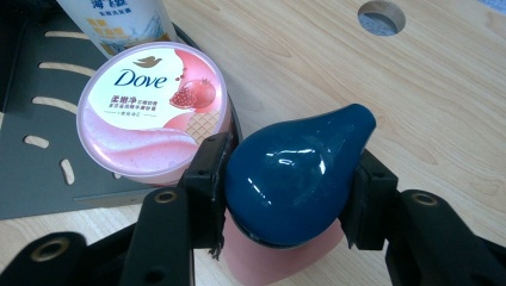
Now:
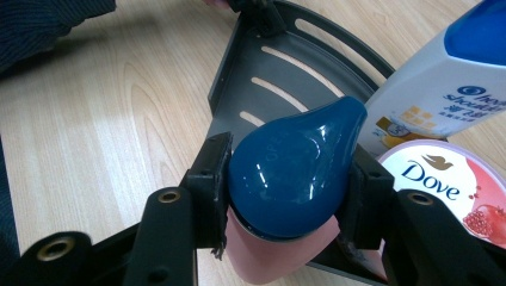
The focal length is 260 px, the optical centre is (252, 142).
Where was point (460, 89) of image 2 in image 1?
out of view
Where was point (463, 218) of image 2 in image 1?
[170, 99]
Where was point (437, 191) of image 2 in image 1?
[146, 86]
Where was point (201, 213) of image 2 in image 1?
on the gripper
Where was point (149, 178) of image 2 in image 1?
out of view
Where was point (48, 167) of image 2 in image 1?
out of view
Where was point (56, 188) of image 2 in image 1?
out of view
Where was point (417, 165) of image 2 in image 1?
[128, 71]
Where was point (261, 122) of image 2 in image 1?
[55, 99]
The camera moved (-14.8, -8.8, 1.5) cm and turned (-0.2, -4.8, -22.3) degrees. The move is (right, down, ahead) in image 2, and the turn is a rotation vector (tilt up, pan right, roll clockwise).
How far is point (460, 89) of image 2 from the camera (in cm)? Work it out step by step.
In image 1: out of view, so can't triangulate
Depth ~ 12.8 cm
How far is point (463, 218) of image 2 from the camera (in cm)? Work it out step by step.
In image 1: (170, 99)
Lens distortion: small
Corrected for the turn = (170, 99) rotated by (0.2, 4.8, 22.3) degrees = (215, 76)
Shift in x = 215 - 463 = -248 px
Pixels from centre = 215 - 252 = -37 px
Depth = (focal length * move right - pixels from centre * move ahead) / shift = (260 * (-14.8) - (-37) * 1.5) / (-248) = (-3848 - (-55.5)) / (-248) = -3792.5 / (-248) = 15.3 cm
